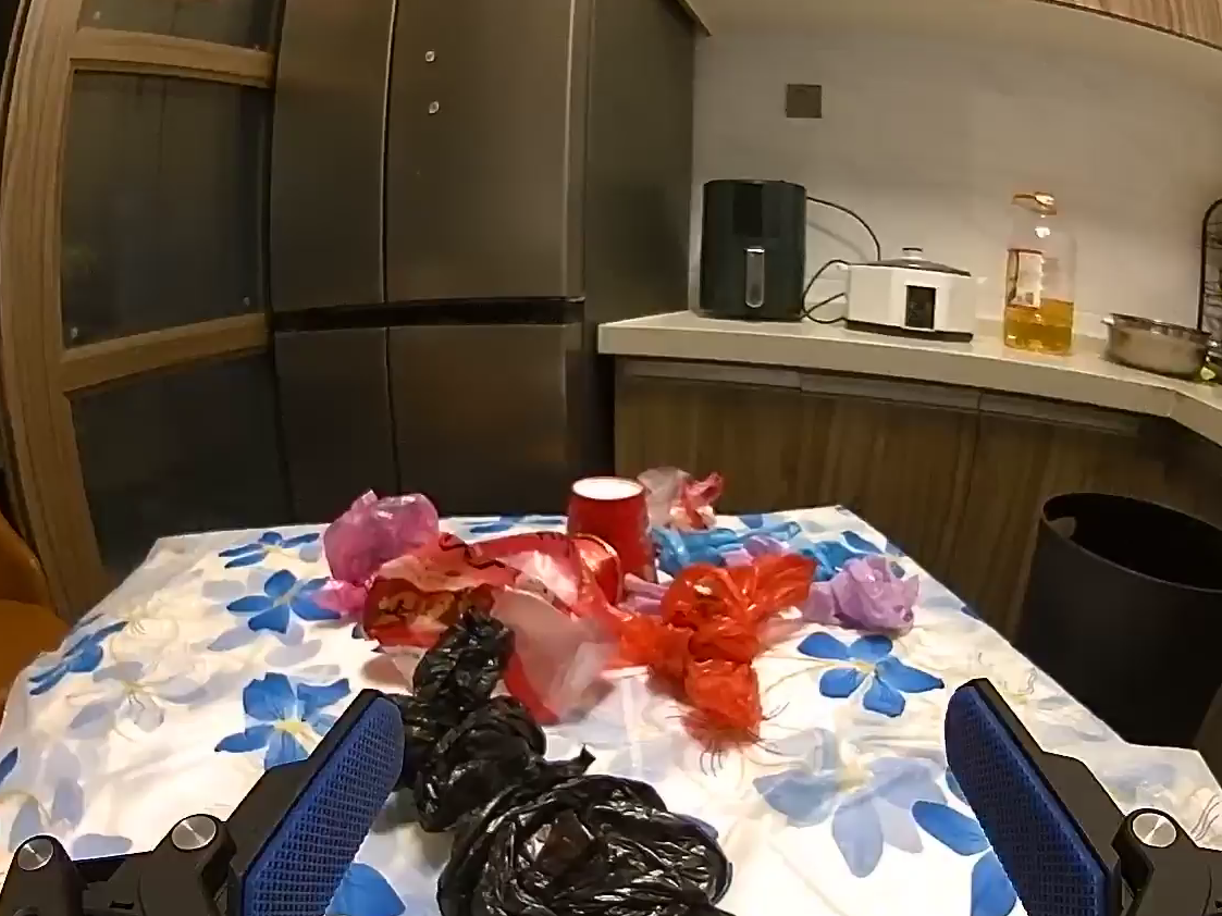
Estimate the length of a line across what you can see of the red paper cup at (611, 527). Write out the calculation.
Physical size ≈ 5.6 cm
Edges: (568, 527), (647, 527)
Size in the image = 647 - 568 = 79 px
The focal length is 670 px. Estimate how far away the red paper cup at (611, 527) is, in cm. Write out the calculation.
Distance = focal length * physical size / size in the image = 670 * 5.6 / 79 = 47.5 cm
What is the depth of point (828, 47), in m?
1.27
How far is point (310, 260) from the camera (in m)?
1.07
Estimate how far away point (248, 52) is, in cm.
91.4
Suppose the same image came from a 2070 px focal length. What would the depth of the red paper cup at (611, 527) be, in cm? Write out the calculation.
Distance = focal length * physical size / size in the image = 2070 * 5.6 / 79 = 146.7 cm
